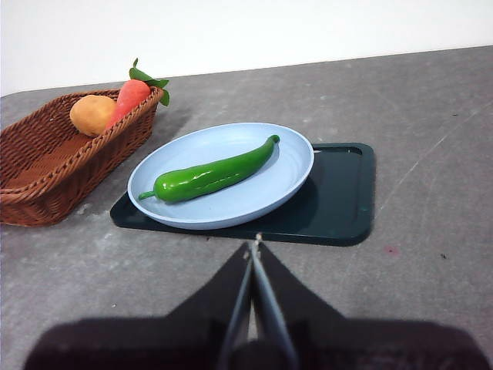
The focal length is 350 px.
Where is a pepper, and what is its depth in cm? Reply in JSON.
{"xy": [186, 184], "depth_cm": 35.1}
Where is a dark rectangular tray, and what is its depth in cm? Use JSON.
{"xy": [329, 212], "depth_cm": 32.2}
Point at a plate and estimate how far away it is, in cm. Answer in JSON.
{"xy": [236, 204], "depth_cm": 35.0}
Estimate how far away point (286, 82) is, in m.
0.634
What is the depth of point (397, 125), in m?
0.436
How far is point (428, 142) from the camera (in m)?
0.391
